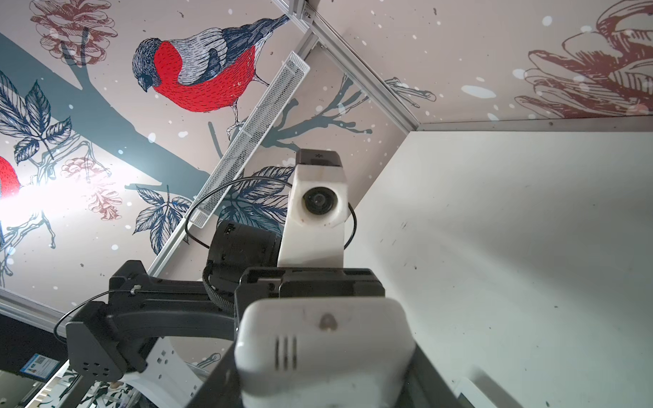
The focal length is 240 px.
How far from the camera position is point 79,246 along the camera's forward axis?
65.5 cm

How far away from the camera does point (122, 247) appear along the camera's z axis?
0.677 metres

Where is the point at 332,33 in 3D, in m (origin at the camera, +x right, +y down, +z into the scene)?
(0.016, -0.404, 0.606)

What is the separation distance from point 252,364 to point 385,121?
735mm

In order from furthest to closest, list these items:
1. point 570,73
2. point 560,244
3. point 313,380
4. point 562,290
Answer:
point 570,73
point 560,244
point 562,290
point 313,380

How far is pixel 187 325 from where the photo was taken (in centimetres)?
27.7

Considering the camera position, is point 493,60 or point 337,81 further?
point 337,81

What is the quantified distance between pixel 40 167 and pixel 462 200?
0.959 m

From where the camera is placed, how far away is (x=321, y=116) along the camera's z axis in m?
0.685

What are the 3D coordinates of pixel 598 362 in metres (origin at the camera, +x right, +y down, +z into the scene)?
(0.219, 0.120, 0.195)

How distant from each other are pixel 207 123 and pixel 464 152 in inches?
24.20

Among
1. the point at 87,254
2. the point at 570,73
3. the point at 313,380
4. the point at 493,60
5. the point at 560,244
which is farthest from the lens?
the point at 87,254

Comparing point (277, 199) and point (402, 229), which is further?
point (277, 199)

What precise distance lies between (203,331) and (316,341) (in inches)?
10.70

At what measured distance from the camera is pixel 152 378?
0.348 metres

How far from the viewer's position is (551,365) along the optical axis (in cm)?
21.6

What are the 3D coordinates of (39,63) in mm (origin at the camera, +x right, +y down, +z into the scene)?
(-654, -300, 540)

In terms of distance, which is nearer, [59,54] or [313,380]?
[313,380]

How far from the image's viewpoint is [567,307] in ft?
0.744

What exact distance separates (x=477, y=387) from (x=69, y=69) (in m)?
0.939

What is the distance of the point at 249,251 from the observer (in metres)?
0.236

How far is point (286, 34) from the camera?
2.017ft

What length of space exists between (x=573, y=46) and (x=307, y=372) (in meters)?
0.418
